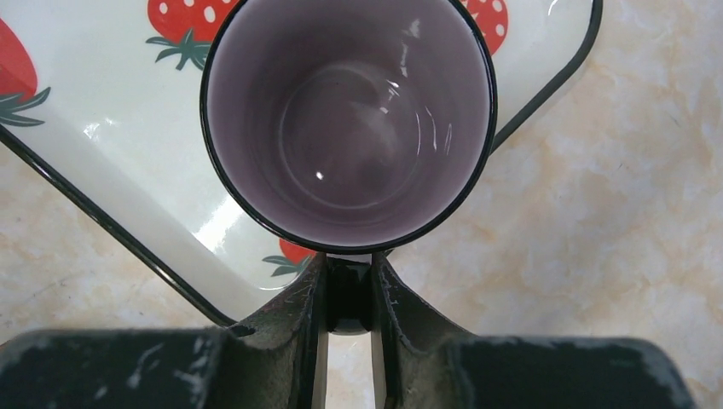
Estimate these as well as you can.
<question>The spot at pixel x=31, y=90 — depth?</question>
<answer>The spot at pixel x=31, y=90 sits about 18.6 cm away.</answer>
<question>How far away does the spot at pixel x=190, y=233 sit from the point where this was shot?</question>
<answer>The depth is 20.1 cm.</answer>
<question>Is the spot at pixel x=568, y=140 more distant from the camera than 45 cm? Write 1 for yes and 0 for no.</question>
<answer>0</answer>
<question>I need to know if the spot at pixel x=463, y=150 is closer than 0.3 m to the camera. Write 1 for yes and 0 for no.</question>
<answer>1</answer>
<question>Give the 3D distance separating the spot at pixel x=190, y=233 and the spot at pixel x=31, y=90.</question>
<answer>Around 10.6 cm.</answer>
